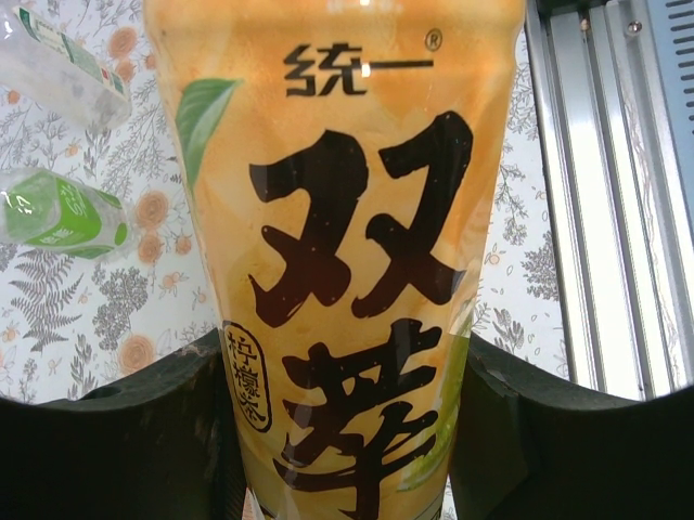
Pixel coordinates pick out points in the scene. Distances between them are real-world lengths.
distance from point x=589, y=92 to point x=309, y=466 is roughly 37 cm
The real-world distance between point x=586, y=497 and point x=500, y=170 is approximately 32 cm.
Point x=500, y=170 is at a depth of 35 cm.
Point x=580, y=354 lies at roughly 31 cm from the camera.
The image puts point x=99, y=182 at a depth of 46 cm.
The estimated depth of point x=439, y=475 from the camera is 10 cm.
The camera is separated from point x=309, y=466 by 8 cm.
